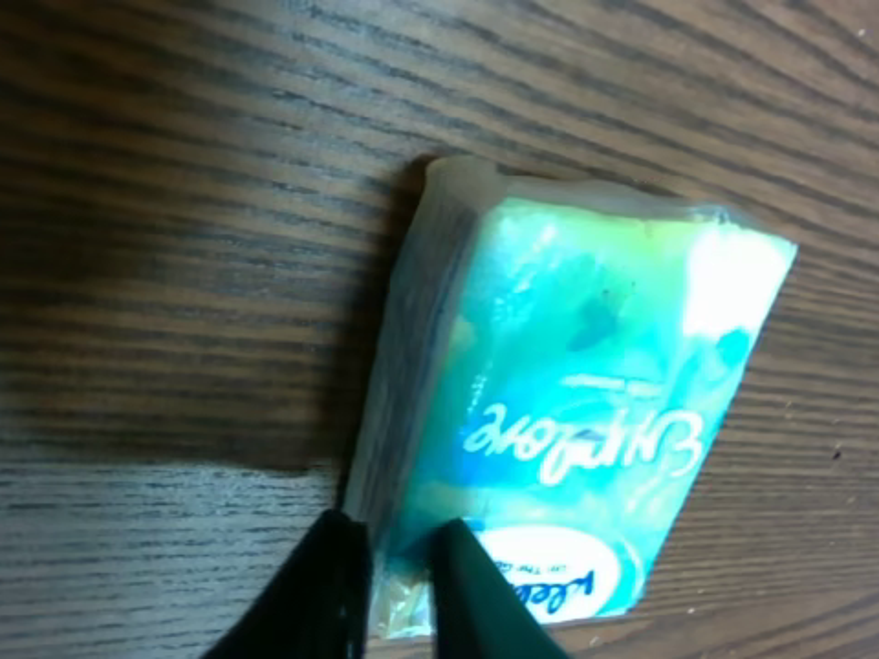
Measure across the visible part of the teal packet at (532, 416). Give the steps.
Real size ≈ 5.7 cm
Edge pixels: (371, 382), (706, 454)
Apparent size = √((706 - 371)² + (454 - 382)²) = 343 px
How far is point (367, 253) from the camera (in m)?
0.092
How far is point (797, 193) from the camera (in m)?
0.116
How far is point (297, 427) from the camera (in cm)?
10.1
